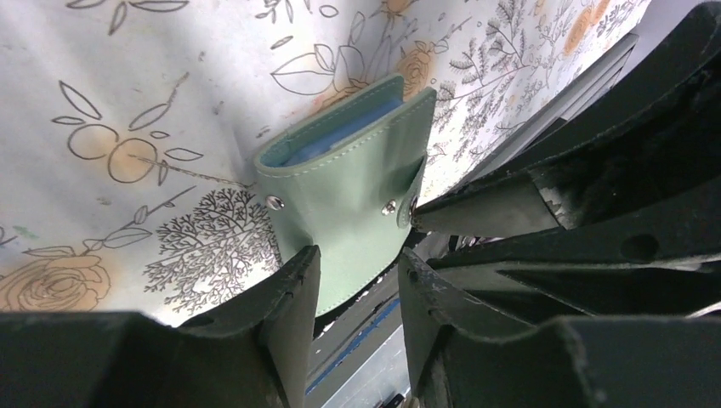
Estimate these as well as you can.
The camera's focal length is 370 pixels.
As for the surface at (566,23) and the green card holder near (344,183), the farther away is the surface at (566,23).
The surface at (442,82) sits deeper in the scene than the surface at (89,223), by 9.0cm.
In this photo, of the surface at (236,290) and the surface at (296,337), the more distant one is the surface at (236,290).
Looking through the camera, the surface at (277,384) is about 7.7cm away.
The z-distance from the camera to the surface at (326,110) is 13.2cm.
